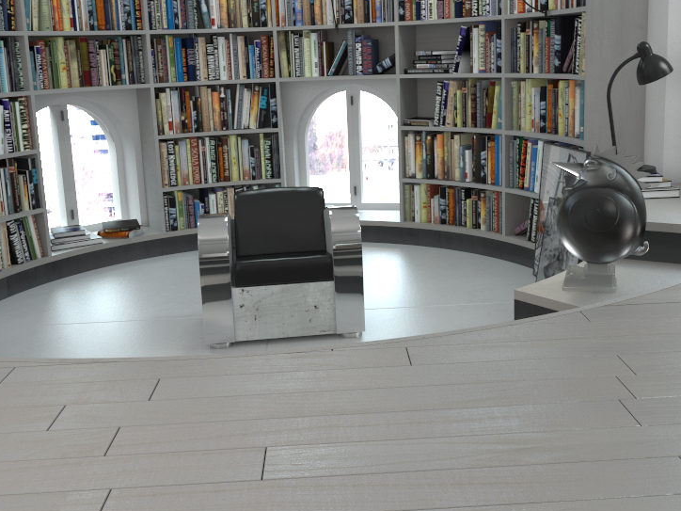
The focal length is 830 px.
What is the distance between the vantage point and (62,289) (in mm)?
5525

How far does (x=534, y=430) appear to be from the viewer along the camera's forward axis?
1695 mm

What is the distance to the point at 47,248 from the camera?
223 inches

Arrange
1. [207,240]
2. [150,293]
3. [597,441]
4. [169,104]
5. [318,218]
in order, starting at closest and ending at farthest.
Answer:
[597,441], [207,240], [318,218], [150,293], [169,104]

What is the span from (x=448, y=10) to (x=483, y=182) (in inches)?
48.2

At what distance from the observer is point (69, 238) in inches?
234

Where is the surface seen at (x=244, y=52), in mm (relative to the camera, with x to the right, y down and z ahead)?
(-732, -1542, 6280)

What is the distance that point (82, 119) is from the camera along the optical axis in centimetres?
2453

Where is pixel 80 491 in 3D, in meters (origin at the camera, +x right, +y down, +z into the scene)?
(-0.47, 0.43, 1.55)

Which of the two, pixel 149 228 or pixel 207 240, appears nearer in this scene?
pixel 207 240

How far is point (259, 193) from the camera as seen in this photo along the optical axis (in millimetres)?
4711

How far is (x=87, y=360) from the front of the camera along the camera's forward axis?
2203mm

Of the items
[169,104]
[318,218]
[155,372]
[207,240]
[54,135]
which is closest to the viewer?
[155,372]

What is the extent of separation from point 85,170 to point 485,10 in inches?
832

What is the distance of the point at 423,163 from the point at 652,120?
1.94 m

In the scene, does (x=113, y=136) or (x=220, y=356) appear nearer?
(x=220, y=356)

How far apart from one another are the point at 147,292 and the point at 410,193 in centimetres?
211

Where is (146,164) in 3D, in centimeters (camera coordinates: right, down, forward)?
(-148, -70, 639)

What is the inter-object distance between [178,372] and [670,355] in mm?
1219

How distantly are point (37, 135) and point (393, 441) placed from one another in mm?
4511

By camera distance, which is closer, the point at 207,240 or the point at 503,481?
the point at 503,481

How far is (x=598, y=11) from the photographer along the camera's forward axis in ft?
14.8

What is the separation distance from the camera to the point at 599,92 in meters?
4.62
